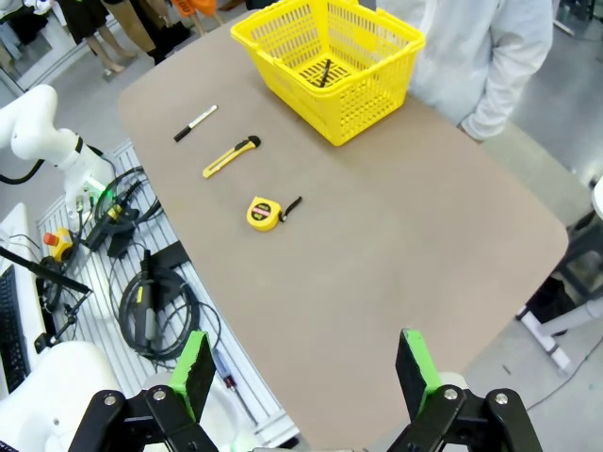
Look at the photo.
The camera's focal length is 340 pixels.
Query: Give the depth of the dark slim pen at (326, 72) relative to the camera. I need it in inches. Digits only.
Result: 30.5
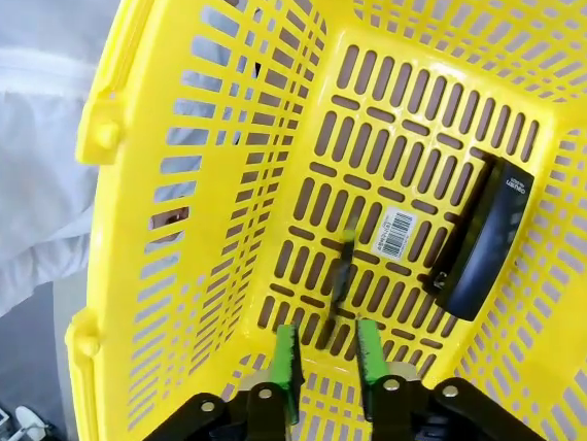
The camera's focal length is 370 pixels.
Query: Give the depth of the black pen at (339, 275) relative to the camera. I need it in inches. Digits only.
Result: 11.5
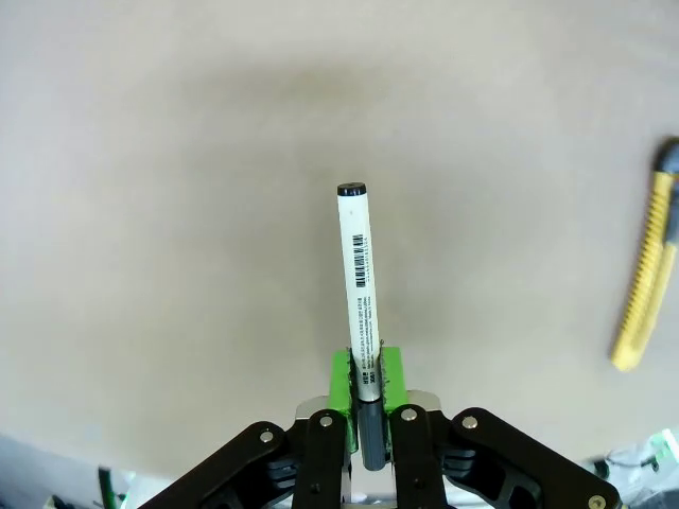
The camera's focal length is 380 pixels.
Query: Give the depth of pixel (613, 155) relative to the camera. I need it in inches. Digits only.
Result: 5.9
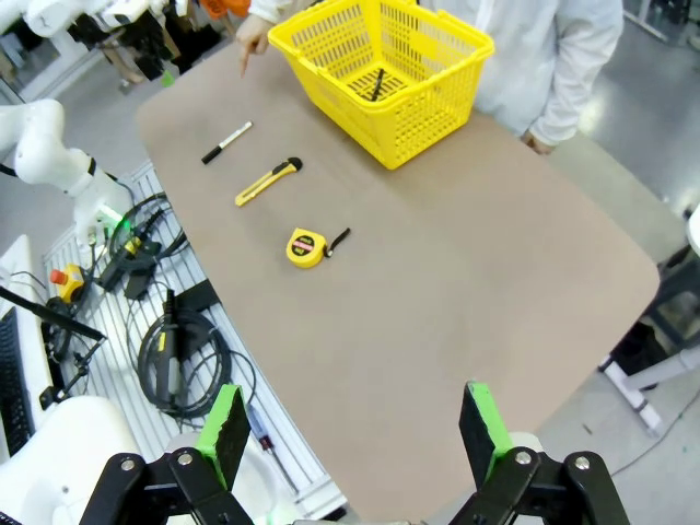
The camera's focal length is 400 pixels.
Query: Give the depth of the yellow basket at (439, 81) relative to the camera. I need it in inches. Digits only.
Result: 20.1
